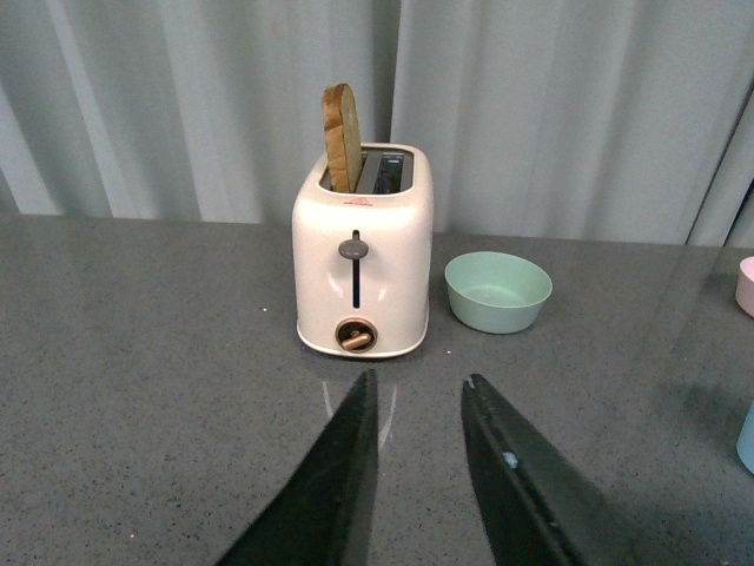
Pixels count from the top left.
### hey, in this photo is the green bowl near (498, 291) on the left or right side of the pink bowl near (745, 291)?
left

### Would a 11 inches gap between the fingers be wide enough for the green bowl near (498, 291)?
yes

